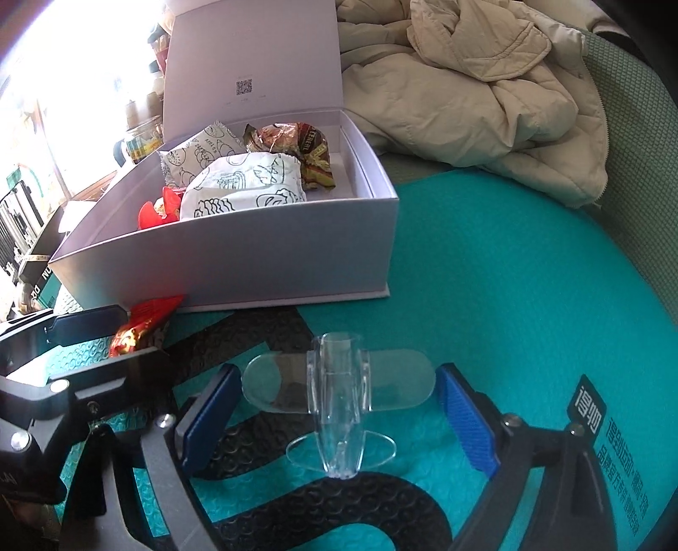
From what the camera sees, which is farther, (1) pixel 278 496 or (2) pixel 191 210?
(2) pixel 191 210

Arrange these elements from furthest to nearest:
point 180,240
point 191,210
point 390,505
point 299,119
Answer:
point 299,119 → point 191,210 → point 180,240 → point 390,505

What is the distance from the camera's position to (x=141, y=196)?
201mm

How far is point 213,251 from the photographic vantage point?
0.11 meters

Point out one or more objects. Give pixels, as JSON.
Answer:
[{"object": "clear plastic clip", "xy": [339, 403]}]

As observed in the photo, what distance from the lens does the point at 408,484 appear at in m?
0.09

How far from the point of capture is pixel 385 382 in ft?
0.31

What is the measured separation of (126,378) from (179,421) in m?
0.02

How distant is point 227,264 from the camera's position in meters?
0.12

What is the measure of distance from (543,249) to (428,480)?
0.684 feet

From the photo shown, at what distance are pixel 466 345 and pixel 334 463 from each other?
0.09 m

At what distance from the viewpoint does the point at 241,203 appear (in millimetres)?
128

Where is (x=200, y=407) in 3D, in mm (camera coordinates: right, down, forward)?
(-46, 39, 73)

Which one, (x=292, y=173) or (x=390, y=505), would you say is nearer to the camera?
(x=390, y=505)

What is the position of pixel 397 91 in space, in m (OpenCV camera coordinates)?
(0.071, -0.236, 0.231)

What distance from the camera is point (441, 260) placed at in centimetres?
16.4

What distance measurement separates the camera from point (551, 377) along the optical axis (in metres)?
0.11

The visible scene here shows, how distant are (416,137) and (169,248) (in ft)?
0.87
